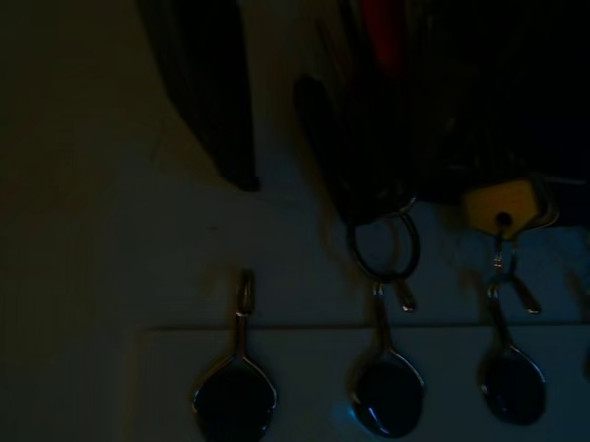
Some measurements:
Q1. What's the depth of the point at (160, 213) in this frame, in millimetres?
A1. 96

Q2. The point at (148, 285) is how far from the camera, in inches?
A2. 3.7

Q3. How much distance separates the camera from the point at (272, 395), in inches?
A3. 3.5

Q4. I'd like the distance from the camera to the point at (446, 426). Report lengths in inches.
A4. 4.0

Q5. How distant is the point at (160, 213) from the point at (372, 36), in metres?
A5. 0.072

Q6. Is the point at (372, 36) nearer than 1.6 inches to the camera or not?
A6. no

